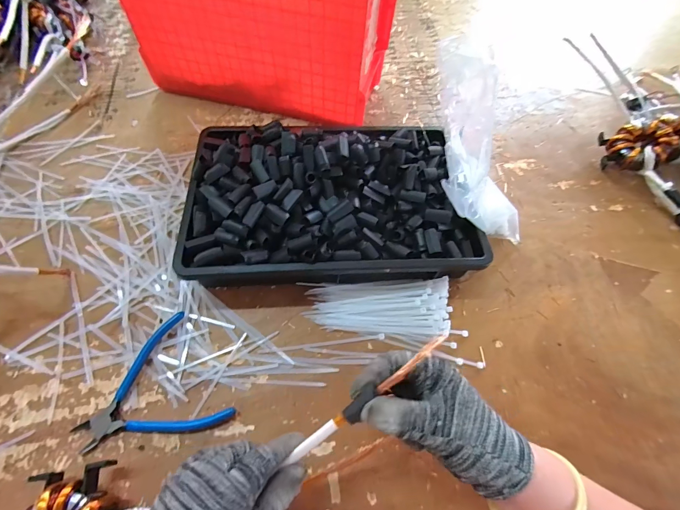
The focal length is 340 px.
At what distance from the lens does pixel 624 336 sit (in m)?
0.418

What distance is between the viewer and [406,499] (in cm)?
32.7

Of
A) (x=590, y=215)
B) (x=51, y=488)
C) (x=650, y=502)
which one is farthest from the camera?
(x=590, y=215)

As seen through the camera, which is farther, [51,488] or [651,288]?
[651,288]

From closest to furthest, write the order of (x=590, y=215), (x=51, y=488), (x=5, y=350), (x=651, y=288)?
(x=51, y=488) < (x=5, y=350) < (x=651, y=288) < (x=590, y=215)

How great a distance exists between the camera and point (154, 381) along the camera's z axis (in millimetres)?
369

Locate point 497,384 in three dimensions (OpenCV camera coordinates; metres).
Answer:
(0.180, 0.149, 0.383)

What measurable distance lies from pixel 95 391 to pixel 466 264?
1.437ft

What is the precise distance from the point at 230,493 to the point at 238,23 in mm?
554

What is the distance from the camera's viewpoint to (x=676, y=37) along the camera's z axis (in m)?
0.859

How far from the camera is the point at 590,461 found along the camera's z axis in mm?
348

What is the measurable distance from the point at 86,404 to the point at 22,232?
10.26 inches

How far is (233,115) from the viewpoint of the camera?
60.0cm

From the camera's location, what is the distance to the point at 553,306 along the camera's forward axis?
1.442 feet

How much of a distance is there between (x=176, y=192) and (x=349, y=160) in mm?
265

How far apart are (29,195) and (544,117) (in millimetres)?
872

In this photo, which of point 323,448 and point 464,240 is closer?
point 323,448

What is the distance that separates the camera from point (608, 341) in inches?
16.28

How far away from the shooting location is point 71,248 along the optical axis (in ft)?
1.457

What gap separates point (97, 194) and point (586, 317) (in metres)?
0.696

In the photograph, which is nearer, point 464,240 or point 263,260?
point 263,260

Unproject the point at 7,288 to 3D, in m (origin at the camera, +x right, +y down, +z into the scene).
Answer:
(-0.404, 0.041, 0.407)

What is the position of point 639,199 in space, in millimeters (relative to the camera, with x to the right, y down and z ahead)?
(485, -90, 543)
